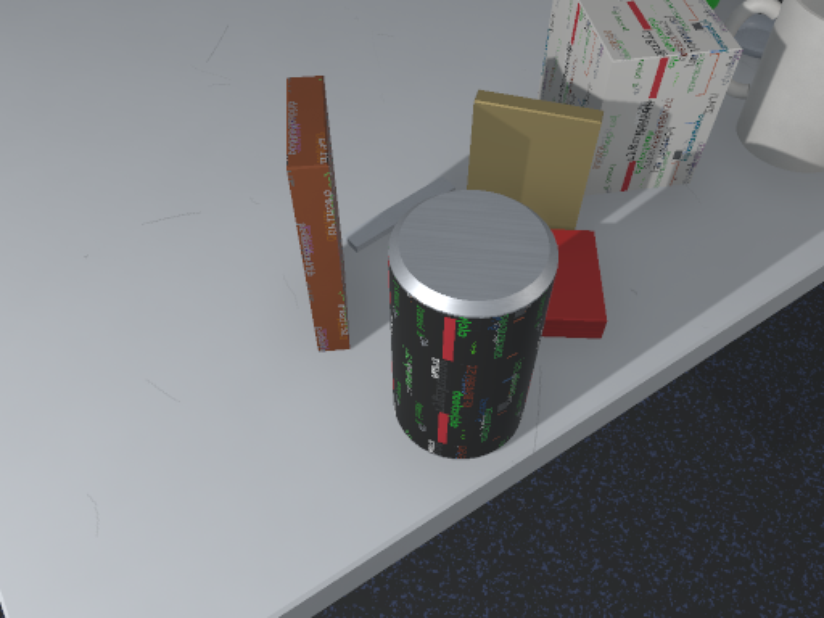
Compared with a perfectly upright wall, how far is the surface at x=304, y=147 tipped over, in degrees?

90°.

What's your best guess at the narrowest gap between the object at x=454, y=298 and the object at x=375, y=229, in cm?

8.6 cm.

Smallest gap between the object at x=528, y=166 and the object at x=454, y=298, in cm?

9.6 cm.

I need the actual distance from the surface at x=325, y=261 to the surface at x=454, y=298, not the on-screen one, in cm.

9.6 cm.

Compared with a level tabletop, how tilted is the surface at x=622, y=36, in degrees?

0°.

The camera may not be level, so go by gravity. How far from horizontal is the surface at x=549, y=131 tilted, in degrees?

90°.

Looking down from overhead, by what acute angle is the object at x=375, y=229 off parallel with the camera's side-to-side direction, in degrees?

41°.

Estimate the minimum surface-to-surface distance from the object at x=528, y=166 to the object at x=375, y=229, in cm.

1.6 cm.

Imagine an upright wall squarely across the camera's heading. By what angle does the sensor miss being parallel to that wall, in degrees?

52°.

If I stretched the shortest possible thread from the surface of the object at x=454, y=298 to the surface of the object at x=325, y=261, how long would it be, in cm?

3.4 cm.

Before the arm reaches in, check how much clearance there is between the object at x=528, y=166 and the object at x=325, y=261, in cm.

8.1 cm.

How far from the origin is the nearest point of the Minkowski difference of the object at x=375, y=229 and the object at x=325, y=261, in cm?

1.2 cm.

